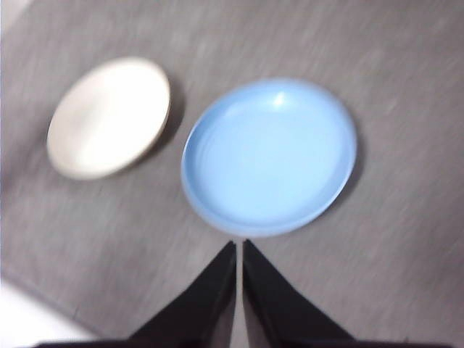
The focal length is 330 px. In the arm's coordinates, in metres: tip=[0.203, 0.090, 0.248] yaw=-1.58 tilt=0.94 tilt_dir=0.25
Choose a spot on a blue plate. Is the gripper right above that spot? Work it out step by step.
Blue plate: pixel (270, 155)
Where the gripper would land: (317, 319)
Error right in the image ≈ -0.033 m
Error up in the image ≈ 0.180 m
Image right, in the arm's axes = (cos(yaw), sin(yaw)) = (cos(-1.58), sin(-1.58)) = (-0.009, -1.000)
Image up, in the arm's axes = (-sin(yaw), cos(yaw)) = (1.000, -0.009)
Move = error right · image right + error up · image up = -0.033 · (-0.009, -1.000) + 0.180 · (1.000, -0.009) = (0.180, 0.031) m
Goal = tip + move = (0.203, 0.090) + (0.180, 0.031) = (0.383, 0.121) m
Length of the move = √(0.180² + 0.031²) = 0.183 m
Lined up (within 0.02 m)? 0.183 ≥ 0.02, so no
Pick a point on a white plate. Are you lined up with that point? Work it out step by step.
White plate: pixel (110, 117)
Where the gripper would land: (317, 319)
Error right in the image ≈ -0.271 m
Error up in the image ≈ 0.284 m
Image right, in the arm's axes = (cos(yaw), sin(yaw)) = (cos(-1.58), sin(-1.58)) = (-0.009, -1.000)
Image up, in the arm's axes = (-sin(yaw), cos(yaw)) = (1.000, -0.009)
Move = error right · image right + error up · image up = -0.271 · (-0.009, -1.000) + 0.284 · (1.000, -0.009) = (0.286, 0.268) m
Goal = tip + move = (0.203, 0.090) + (0.286, 0.268) = (0.489, 0.358) m
Length of the move = √(0.286² + 0.268²) = 0.392 m
Lined up (within 0.02 m)? 0.392 ≥ 0.02, so no
